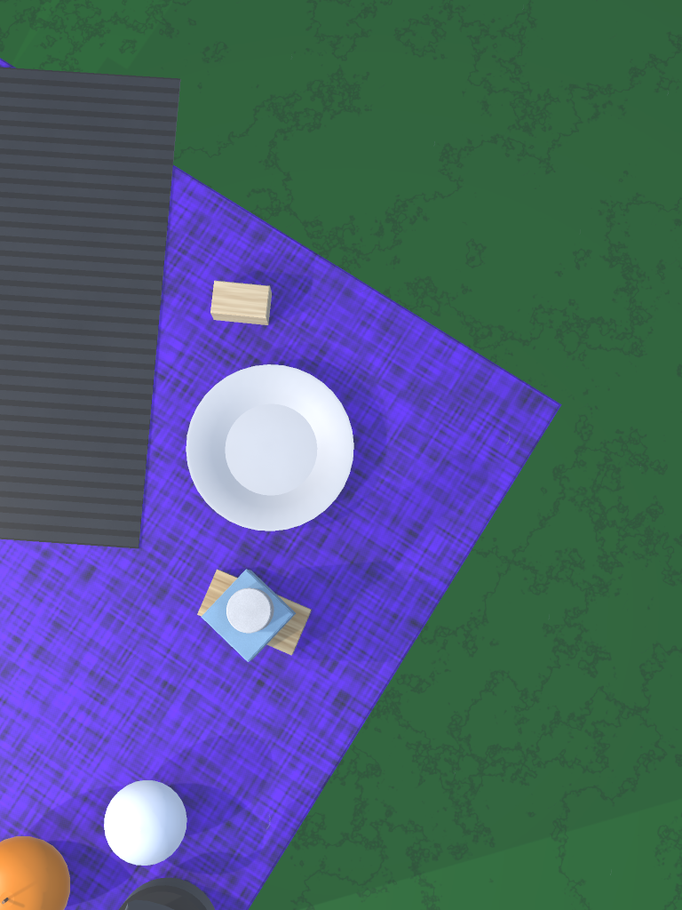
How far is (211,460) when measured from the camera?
1029mm

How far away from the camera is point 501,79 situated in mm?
1968

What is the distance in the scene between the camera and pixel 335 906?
5.939ft

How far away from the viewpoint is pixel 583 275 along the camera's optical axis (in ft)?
6.321

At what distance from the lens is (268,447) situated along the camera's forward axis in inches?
40.83

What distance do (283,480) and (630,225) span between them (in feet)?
3.661

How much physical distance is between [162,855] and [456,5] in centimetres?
152.5

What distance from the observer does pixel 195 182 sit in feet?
3.513

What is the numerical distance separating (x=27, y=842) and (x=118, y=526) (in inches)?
10.51

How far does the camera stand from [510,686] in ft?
6.064

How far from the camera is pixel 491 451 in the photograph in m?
1.040

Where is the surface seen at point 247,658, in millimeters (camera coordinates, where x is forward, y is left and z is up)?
(939, 74, -160)

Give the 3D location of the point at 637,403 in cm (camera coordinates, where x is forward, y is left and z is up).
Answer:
(190.1, -47.4, 8.2)

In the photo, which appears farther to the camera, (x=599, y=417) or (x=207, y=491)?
(x=599, y=417)

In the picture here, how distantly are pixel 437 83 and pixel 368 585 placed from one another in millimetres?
1198

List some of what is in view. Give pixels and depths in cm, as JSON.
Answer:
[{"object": "cylinder", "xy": [249, 610], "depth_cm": 90.8}, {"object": "block", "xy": [241, 302], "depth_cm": 102.8}]

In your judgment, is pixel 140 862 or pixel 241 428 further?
pixel 241 428

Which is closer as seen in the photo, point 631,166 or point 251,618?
point 251,618
